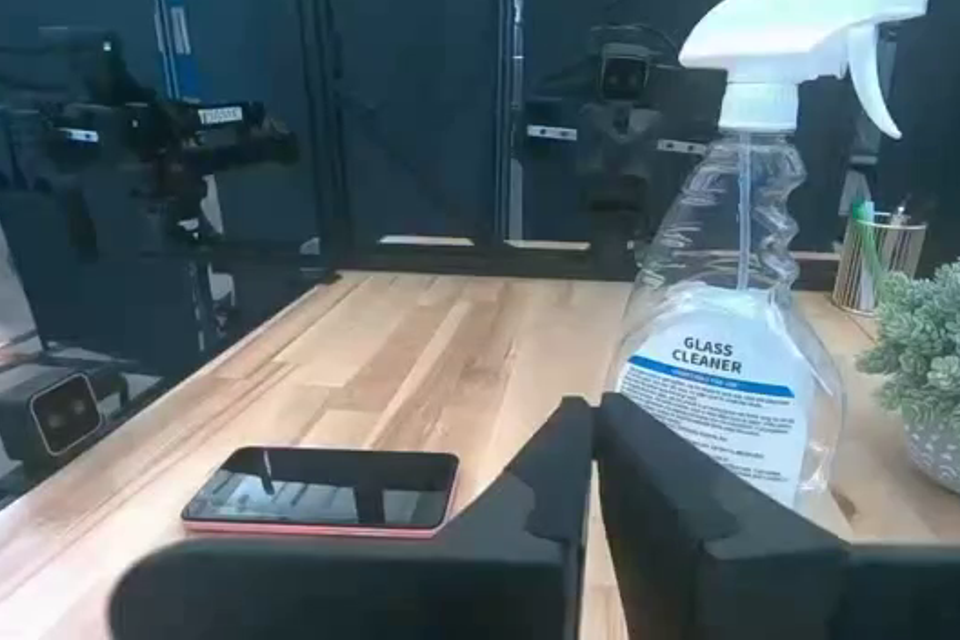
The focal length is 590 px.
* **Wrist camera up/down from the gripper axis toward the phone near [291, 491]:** down
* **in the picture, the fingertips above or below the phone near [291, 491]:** above
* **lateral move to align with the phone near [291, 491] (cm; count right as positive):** -15.7
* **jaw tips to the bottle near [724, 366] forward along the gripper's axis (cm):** 11.7
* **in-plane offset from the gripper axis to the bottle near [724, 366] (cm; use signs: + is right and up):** 6.5, -4.6
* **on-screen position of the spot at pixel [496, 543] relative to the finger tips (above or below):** below
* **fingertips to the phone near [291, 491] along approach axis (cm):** 19.9
